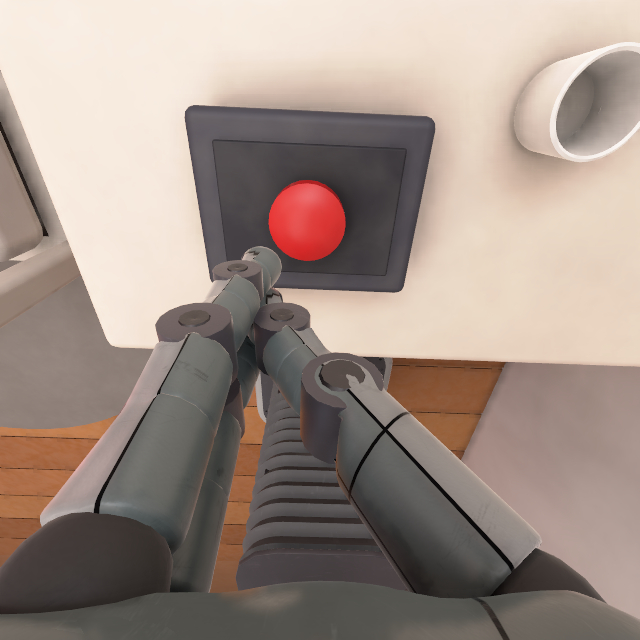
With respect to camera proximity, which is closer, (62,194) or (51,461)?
(62,194)

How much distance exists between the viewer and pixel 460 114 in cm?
27.0

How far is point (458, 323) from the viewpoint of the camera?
38.3cm

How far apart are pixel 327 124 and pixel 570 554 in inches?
55.53

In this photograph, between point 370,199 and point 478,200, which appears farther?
point 478,200

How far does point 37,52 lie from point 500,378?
1.62m

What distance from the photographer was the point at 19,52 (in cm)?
25.0

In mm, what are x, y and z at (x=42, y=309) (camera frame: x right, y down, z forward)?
(-1069, -40, 1228)

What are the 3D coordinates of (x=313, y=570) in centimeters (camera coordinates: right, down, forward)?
(-1.2, 44.3, 56.4)

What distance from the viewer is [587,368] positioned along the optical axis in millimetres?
968

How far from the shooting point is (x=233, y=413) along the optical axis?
0.09 meters

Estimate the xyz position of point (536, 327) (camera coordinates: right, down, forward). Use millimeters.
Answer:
(262, 9, 385)

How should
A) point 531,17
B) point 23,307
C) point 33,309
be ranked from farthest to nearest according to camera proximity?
point 33,309 → point 23,307 → point 531,17

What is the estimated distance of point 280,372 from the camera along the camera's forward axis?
0.284 ft

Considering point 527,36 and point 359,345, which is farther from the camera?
point 359,345

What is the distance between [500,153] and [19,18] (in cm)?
39.8

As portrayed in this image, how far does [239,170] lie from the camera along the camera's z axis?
236 mm

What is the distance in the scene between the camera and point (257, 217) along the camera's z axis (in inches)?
10.01

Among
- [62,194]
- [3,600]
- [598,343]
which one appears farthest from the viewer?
[598,343]

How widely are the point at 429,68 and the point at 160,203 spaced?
26.4 centimetres

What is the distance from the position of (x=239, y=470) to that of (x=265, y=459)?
1.26m

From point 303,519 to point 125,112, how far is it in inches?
25.41

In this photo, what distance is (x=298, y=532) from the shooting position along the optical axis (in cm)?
57.3
